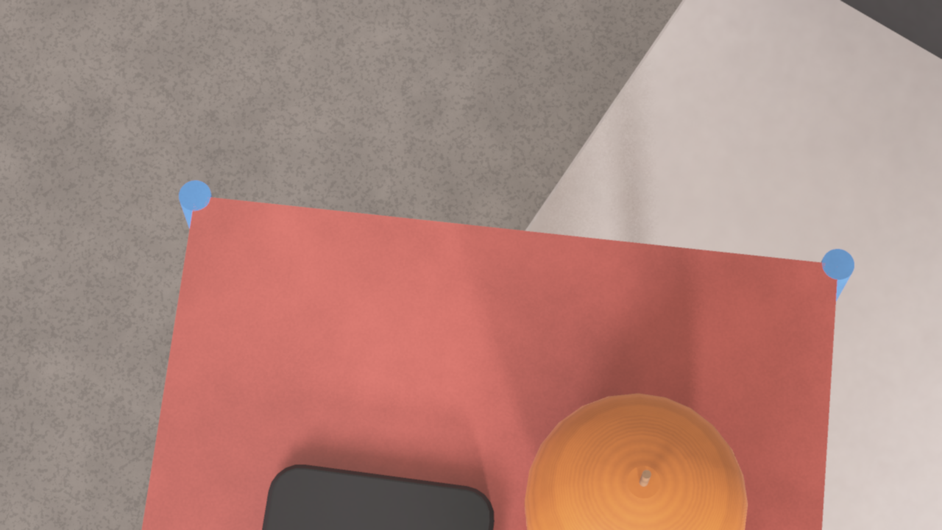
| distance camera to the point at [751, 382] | 0.69 metres. |
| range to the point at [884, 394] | 1.35 metres. |
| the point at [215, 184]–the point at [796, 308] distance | 1.73 metres. |
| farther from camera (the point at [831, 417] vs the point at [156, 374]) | The point at [156, 374]. |
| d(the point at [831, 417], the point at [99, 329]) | 1.16 metres. |
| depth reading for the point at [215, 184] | 2.39 metres. |
